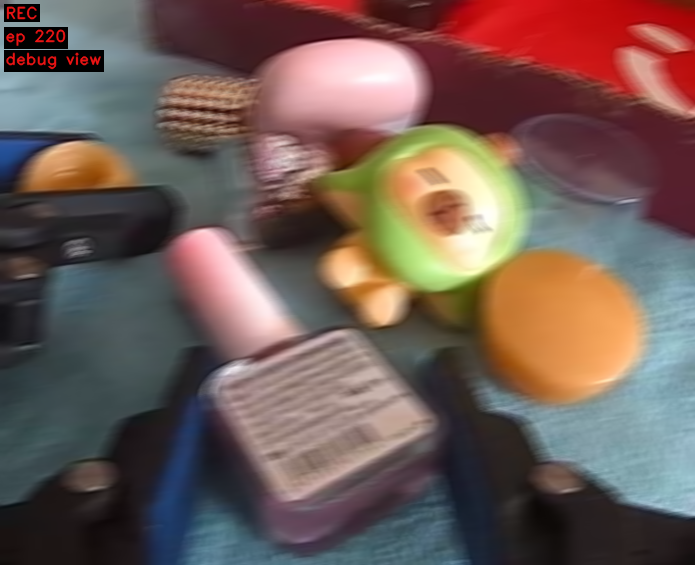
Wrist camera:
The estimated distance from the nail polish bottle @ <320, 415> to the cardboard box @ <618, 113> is 0.111 metres.
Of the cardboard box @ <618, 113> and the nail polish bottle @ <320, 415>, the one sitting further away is the cardboard box.
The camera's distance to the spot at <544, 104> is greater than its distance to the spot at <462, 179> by 0.031 metres.
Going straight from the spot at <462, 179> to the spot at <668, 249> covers 0.080 metres.
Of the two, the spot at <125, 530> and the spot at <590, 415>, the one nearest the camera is the spot at <125, 530>.
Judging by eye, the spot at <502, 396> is 0.128 metres from the camera.
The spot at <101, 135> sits 0.199 metres from the camera.
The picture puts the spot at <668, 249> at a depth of 0.162 metres.
